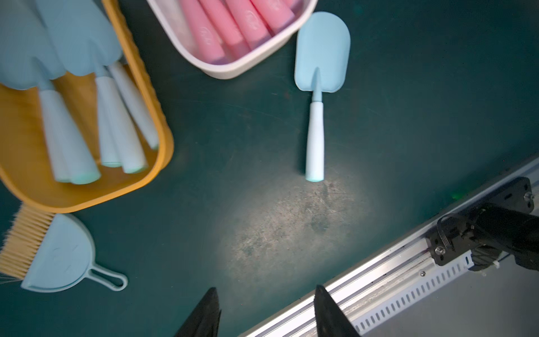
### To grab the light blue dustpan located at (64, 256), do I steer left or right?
left

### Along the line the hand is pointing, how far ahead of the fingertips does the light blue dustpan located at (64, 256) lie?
around 13.0 centimetres

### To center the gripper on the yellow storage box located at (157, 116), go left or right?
left

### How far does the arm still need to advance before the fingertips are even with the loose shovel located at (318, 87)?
around 22.3 centimetres

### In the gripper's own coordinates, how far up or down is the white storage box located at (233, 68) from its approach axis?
up 9.4 centimetres

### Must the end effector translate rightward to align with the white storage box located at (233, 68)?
no

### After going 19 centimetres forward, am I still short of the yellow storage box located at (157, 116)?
no

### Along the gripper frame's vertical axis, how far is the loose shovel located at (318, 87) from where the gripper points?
up 7.4 centimetres

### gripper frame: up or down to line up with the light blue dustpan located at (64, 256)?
down

